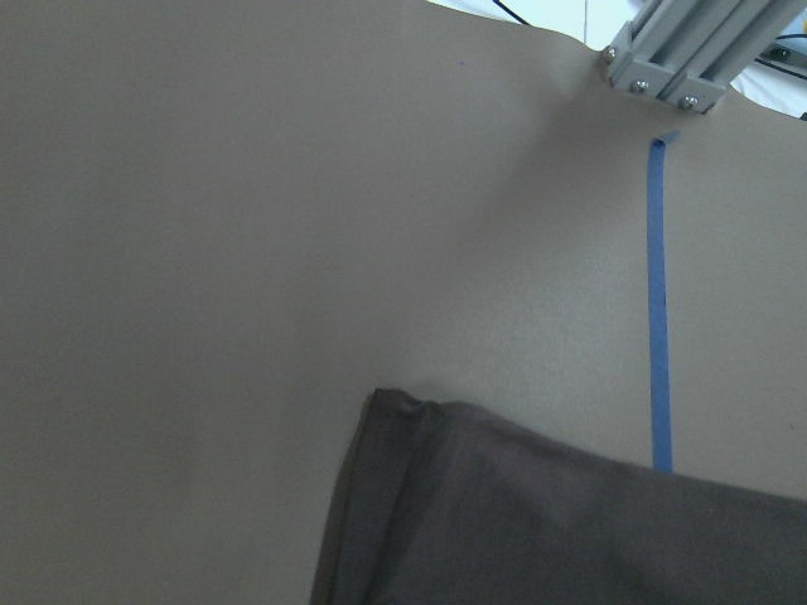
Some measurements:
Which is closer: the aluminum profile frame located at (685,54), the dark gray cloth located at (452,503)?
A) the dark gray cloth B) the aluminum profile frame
A
